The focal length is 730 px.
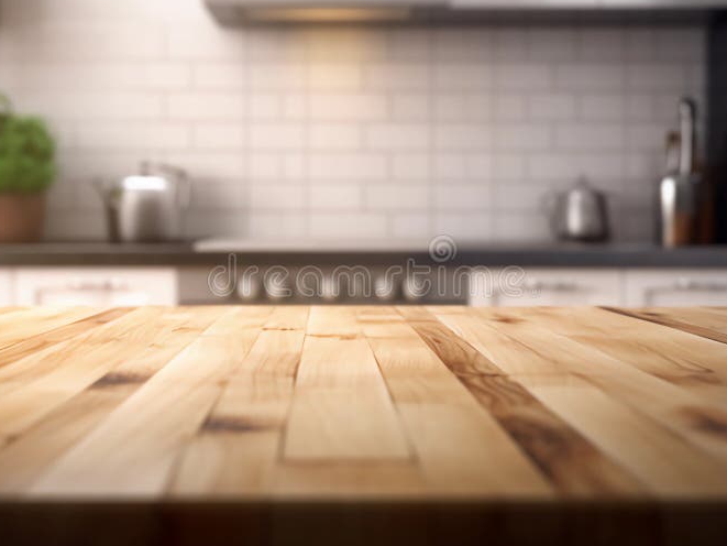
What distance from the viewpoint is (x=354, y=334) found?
753mm

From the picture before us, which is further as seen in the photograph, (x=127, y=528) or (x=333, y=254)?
(x=333, y=254)

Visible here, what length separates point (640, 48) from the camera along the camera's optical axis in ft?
8.74

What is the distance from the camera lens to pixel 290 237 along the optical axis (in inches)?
105

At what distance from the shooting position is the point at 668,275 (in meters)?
2.07

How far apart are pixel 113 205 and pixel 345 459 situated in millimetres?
2181

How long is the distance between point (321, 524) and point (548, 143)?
2559mm

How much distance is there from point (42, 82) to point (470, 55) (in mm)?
1564

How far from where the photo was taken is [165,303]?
2.06 metres

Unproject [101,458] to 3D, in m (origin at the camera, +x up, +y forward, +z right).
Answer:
(-0.08, 0.34, -0.12)

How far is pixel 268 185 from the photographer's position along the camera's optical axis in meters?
2.69

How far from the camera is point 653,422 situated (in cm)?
40

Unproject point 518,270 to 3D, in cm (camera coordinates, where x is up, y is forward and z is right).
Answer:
(1, 205, 44)

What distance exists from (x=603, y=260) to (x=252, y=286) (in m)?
0.99

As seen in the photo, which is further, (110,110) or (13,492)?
(110,110)

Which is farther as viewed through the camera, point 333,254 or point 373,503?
point 333,254

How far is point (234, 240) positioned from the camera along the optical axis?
2523 millimetres

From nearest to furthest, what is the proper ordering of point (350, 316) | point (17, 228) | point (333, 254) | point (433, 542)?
point (433, 542) → point (350, 316) → point (333, 254) → point (17, 228)

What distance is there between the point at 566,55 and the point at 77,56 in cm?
178

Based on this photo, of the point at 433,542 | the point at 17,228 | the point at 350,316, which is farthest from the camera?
the point at 17,228

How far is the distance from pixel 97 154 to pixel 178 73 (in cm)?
42

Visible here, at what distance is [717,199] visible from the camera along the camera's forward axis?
8.34 feet

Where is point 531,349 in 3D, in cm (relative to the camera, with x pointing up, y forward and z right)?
(-7, 64, 15)
